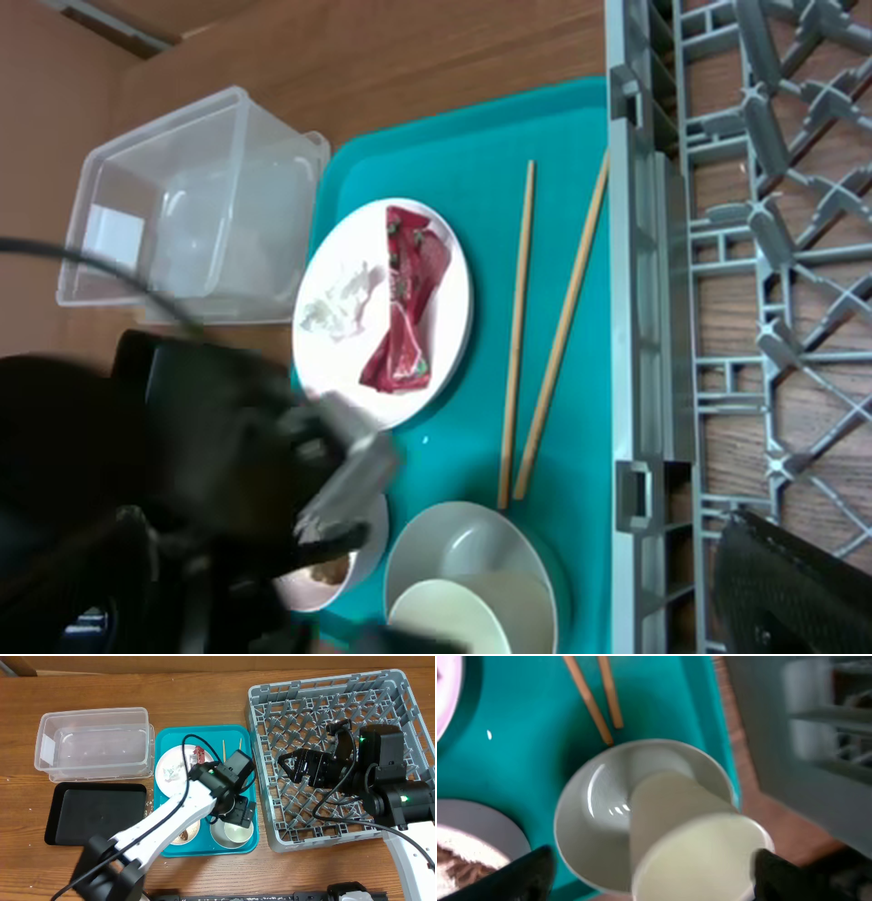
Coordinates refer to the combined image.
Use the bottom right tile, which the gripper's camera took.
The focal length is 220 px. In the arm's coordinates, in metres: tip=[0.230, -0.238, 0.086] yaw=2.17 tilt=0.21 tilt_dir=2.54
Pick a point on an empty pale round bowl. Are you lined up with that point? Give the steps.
Empty pale round bowl: at (590, 801)
Going straight down, the gripper lands at: (650, 847)
Offset right in the image ≈ -0.035 m
Offset up in the image ≈ -0.016 m (measured parallel to the ground, though from here the point appears above the landing spot)
Image right, in the arm's axes = (cos(yaw), sin(yaw)) = (cos(2.17), sin(2.17)) = (-0.564, 0.826)
Image up, in the arm's axes = (-sin(yaw), cos(yaw)) = (-0.826, -0.564)
Move = offset right × image right + offset up × image up = -0.035 × (-0.564, 0.826) + (-0.016) × (-0.826, -0.564) = (0.033, -0.020) m
Target = tip + move = (0.230, -0.238) + (0.033, -0.020) = (0.263, -0.258) m
Distance to move = √(0.033² + (-0.020)²) = 0.039 m
Lined up (within 0.02 m)? 0.039 ≥ 0.02, so no
